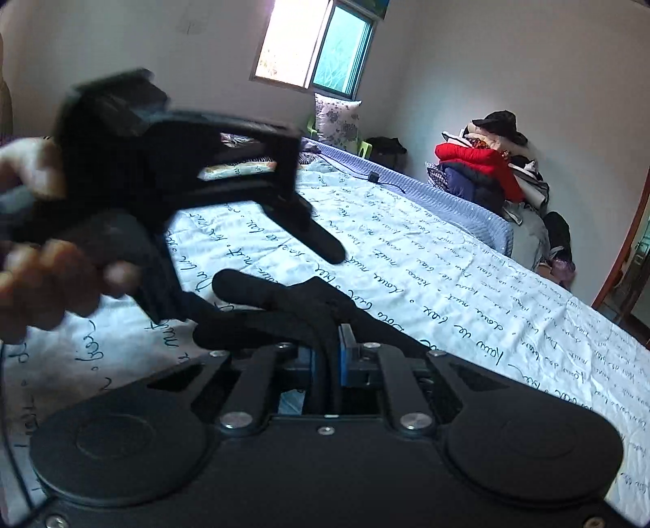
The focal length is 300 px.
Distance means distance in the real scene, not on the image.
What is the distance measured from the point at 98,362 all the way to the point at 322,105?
261.8cm

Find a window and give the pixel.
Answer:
(317, 45)

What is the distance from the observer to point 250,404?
61 mm

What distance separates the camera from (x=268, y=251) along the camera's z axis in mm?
436

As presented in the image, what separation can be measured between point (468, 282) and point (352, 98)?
2.77 metres

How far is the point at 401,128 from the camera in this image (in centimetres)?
295.1

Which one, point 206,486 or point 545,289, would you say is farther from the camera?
point 545,289

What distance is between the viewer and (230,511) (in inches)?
1.26

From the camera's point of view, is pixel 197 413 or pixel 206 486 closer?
pixel 206 486

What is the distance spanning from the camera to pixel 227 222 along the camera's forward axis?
48.9 cm

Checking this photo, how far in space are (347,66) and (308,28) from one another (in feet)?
1.98

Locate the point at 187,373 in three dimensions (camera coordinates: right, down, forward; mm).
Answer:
(-40, 31, 75)

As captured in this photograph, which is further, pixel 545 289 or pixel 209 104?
pixel 209 104

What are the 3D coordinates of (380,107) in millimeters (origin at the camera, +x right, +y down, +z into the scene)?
(558, -1681, 2881)

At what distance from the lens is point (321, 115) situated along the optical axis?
2.36 metres

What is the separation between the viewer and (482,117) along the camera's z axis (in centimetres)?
227.1

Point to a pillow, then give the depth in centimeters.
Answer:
(337,118), 237.2 centimeters

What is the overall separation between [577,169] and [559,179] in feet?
0.67

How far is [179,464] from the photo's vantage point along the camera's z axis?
0.04 meters

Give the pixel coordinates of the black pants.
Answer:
(284, 301)
